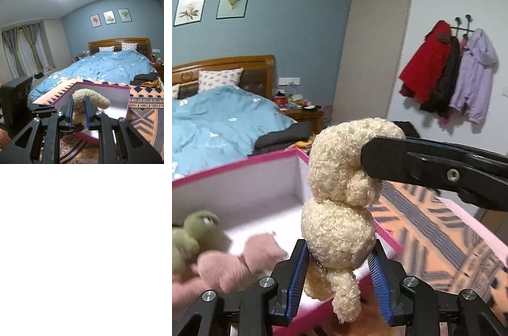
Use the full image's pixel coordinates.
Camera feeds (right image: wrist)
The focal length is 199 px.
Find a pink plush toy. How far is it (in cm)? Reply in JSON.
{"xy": [232, 266], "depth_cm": 18.7}
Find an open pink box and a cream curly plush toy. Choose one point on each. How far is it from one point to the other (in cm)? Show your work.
Open pink box: pixel (260, 173), depth: about 30.2 cm
Cream curly plush toy: pixel (341, 199), depth: about 10.0 cm
Difference across the image: about 13.3 cm
Depth difference = 30.2 - 10.0 = 20.2 cm
Total distance = sqrt(difference across the image^2 + depth difference^2) = sqrt(13.3^2 + 20.2^2) = 24.2 cm
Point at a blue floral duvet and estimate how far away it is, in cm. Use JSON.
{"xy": [187, 135], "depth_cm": 71.8}
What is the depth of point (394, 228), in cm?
36.3
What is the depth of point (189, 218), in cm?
21.9
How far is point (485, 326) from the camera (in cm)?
4.5
